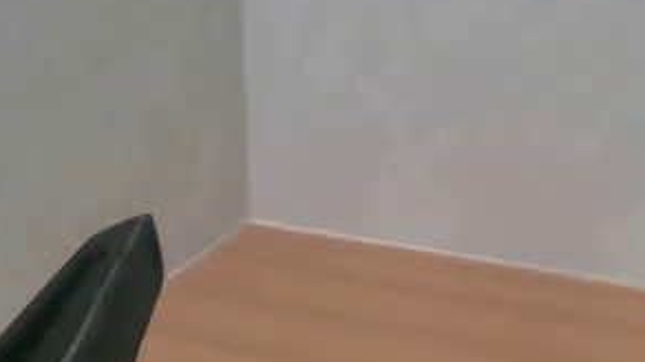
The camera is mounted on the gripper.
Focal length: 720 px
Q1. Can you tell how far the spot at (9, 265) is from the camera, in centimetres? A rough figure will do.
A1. About 71 cm.

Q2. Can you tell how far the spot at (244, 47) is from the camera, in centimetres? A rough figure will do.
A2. About 107 cm.

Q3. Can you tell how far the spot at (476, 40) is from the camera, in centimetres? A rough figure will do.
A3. About 94 cm.

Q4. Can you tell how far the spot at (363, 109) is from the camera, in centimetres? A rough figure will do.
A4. About 102 cm.

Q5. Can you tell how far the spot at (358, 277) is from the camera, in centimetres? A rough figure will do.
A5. About 95 cm.

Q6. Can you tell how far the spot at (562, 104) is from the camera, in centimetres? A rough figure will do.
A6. About 91 cm.

